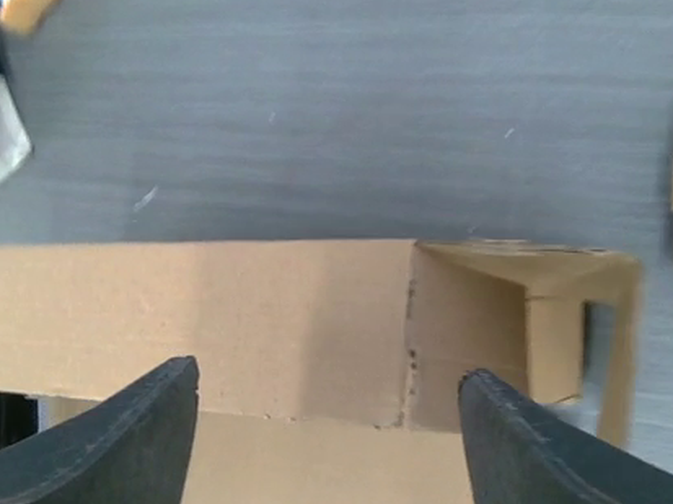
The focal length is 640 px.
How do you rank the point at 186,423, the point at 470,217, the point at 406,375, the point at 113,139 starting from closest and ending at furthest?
1. the point at 186,423
2. the point at 406,375
3. the point at 470,217
4. the point at 113,139

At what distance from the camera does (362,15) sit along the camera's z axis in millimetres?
411

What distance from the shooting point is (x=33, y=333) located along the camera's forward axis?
250mm

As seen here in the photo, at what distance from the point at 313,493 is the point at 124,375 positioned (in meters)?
0.21

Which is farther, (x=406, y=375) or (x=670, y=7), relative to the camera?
(x=670, y=7)

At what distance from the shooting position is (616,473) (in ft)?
0.27

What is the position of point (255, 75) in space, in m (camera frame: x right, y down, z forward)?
(-0.055, -0.117, 0.437)

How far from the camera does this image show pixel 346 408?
0.20 meters

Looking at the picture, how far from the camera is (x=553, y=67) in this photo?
366mm

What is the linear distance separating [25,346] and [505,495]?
21.0 centimetres

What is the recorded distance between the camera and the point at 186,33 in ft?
1.51

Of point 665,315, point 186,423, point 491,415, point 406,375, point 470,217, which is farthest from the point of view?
point 470,217

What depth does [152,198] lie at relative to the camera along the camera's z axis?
46.1cm

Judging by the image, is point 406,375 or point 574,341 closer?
point 406,375

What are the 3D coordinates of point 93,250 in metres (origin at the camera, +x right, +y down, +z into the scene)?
(-0.095, 0.000, 0.250)

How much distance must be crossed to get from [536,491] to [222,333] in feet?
0.48

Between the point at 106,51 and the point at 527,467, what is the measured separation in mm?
475

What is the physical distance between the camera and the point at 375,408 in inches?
7.56

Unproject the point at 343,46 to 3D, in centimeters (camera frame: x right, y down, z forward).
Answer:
(0.4, -13.0, 41.4)

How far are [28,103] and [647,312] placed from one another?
469 mm

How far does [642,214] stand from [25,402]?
35.1 cm

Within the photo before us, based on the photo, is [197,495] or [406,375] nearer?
[406,375]

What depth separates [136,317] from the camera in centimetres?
23.5
